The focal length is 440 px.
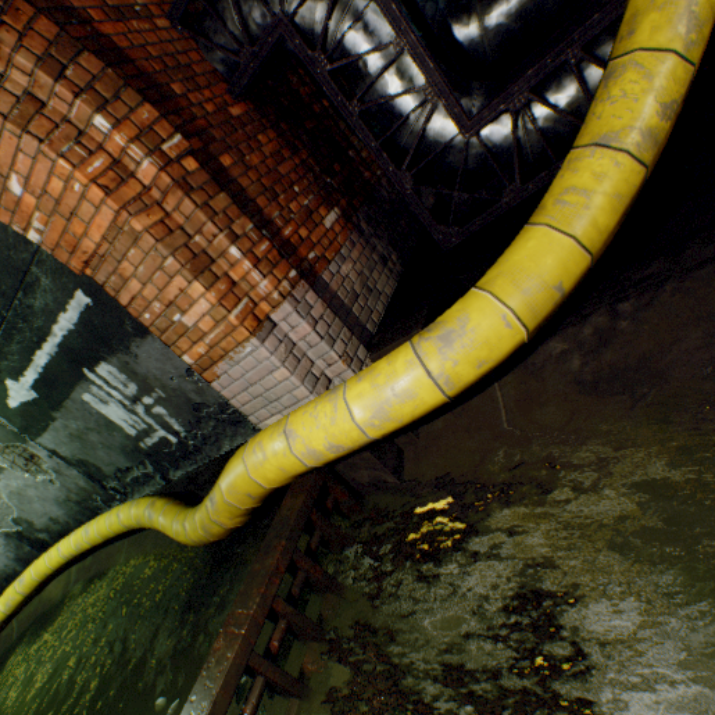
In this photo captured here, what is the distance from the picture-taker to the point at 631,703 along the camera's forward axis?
1.64 m

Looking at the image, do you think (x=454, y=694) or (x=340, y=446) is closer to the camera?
(x=454, y=694)

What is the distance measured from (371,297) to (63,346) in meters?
3.27

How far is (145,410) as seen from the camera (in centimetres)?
492

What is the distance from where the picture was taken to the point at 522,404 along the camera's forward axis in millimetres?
2777

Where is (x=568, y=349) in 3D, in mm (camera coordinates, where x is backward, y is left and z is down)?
(-2699, -1255, -38)

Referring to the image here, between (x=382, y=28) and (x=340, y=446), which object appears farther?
(x=382, y=28)

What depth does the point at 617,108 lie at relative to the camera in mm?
2321

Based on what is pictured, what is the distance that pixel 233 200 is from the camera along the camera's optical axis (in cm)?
302

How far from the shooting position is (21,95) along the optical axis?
2.33 m

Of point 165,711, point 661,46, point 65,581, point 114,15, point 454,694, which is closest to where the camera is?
point 454,694

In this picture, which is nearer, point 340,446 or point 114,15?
point 340,446

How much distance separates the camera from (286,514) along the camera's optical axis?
2.81 meters

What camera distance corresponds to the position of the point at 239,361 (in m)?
3.00

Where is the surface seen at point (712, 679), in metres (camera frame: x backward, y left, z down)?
(-1.60, -1.32, 1.20)

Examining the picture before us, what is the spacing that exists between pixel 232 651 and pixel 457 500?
1513 mm

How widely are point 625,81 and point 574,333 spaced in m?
1.27

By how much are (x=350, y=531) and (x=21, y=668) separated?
289 inches

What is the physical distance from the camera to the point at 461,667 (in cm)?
208

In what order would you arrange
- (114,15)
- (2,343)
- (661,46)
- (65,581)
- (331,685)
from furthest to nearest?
1. (65,581)
2. (2,343)
3. (114,15)
4. (331,685)
5. (661,46)

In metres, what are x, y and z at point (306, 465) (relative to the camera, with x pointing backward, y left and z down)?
(-2.81, 0.33, 0.71)

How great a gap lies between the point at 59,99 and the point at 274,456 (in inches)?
90.7

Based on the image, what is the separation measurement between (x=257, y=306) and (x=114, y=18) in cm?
212
